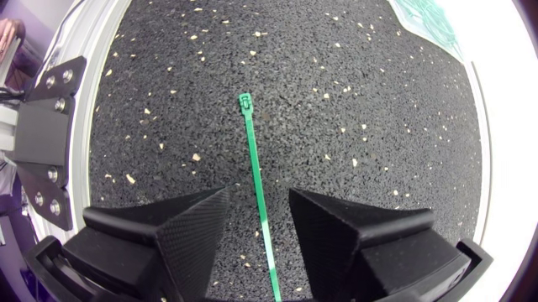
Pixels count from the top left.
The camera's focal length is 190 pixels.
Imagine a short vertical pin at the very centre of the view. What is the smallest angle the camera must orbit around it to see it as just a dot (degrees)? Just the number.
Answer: 9
